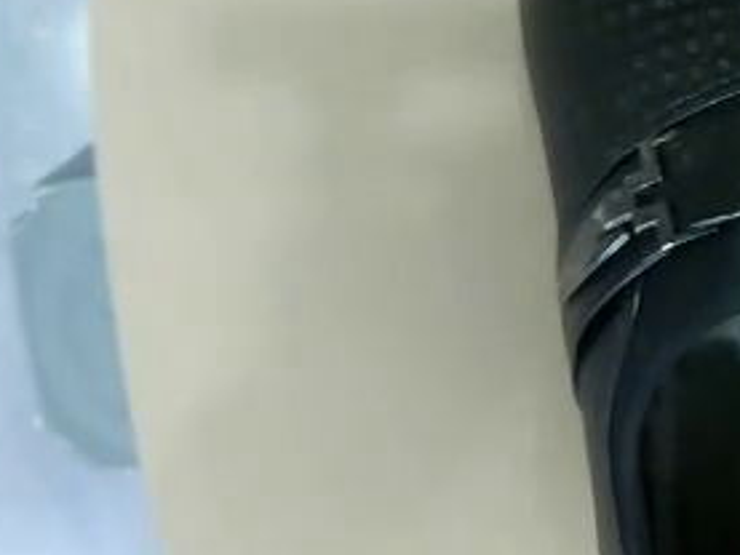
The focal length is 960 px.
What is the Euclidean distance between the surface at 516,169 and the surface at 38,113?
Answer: 104.5 centimeters
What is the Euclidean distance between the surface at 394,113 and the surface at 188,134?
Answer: 5.5 centimeters
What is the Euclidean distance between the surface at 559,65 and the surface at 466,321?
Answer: 7.9 centimeters
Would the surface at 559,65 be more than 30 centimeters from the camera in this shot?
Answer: Nope
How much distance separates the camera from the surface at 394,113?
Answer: 24.4 centimeters
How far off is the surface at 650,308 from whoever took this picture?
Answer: 16.7 centimeters
